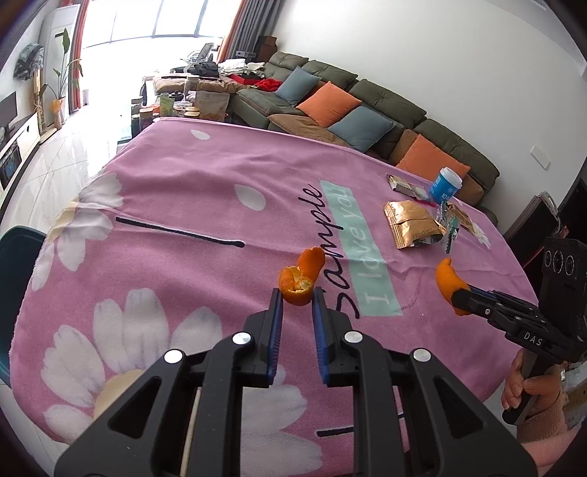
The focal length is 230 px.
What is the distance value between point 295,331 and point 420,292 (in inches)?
5.95

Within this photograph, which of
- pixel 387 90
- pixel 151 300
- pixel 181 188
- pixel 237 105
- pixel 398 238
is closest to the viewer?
pixel 151 300

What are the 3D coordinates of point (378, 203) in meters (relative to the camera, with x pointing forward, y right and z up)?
(0.309, 0.118, 0.048)

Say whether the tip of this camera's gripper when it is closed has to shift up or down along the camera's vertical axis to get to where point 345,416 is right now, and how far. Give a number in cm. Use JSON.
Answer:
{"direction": "down", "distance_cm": 8.2}

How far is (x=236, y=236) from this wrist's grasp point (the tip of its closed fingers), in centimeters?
8.1

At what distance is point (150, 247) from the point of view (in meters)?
0.15

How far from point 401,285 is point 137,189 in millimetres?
282

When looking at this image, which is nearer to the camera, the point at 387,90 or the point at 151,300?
the point at 151,300

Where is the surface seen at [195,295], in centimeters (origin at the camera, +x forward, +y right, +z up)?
(13.3, -6.6, -3.8)

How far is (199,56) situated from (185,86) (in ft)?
5.35

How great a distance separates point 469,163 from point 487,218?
0.84m

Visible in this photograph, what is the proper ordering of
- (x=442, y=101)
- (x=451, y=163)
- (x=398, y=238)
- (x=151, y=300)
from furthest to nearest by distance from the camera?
(x=442, y=101) → (x=451, y=163) → (x=398, y=238) → (x=151, y=300)

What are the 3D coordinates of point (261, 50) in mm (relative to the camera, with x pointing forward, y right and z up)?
(2385, -500, 2680)

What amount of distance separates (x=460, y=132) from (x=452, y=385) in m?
1.82

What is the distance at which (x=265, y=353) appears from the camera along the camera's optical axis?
73 millimetres

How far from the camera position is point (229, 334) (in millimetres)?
126

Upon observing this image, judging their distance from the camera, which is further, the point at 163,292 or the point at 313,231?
the point at 313,231

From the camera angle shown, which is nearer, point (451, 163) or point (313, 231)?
point (313, 231)

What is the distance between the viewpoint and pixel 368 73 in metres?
1.62

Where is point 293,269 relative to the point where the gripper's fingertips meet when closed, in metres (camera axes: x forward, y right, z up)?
(0.004, -0.002, 0.015)

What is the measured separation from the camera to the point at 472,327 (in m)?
0.20

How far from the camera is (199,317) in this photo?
0.13 meters

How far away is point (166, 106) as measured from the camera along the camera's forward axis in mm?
803

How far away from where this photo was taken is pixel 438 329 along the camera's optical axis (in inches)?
7.24

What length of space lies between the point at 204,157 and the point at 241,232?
5.05 inches

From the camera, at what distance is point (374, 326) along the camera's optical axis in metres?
0.17

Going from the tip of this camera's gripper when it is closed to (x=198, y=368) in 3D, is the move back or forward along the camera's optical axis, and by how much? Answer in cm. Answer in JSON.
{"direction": "back", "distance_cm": 6.5}
